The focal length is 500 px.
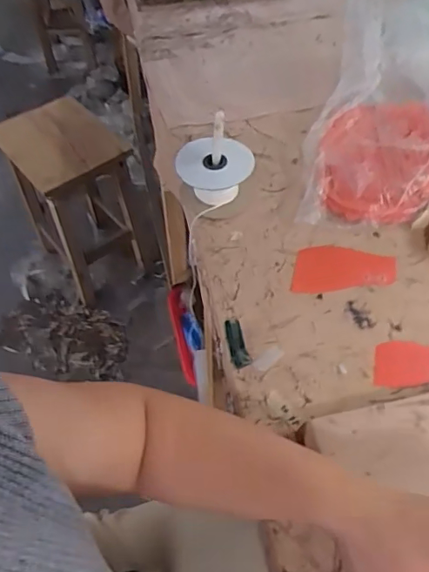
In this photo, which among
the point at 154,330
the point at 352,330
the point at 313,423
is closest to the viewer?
the point at 313,423

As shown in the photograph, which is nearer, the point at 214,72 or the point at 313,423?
the point at 313,423

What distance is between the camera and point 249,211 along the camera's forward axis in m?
0.620

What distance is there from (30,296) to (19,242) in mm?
197

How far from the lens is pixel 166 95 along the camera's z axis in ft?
2.532

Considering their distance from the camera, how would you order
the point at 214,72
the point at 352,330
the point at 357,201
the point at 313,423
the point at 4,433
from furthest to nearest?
the point at 214,72 > the point at 357,201 > the point at 352,330 > the point at 313,423 > the point at 4,433

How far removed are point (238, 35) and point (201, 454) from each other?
74.2 cm

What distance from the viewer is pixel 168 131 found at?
715 mm

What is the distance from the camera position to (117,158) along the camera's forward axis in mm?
1149

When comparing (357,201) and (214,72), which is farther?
(214,72)

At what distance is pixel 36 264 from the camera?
1.512 meters

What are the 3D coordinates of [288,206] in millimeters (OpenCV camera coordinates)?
(89, -95, 613)

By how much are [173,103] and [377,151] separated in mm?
306

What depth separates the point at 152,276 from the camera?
146.7 centimetres

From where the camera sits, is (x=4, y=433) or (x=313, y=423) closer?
(x=4, y=433)

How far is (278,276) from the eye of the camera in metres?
0.556

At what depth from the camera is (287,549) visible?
391 mm

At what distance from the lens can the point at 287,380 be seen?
18.87 inches

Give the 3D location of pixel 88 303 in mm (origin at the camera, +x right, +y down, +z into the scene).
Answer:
(-354, 49, 1409)

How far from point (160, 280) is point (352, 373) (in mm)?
1017

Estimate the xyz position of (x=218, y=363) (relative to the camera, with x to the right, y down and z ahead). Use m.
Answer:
(0.005, 0.083, 0.540)

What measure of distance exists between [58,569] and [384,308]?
0.387 meters

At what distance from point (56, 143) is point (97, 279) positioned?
0.408 meters
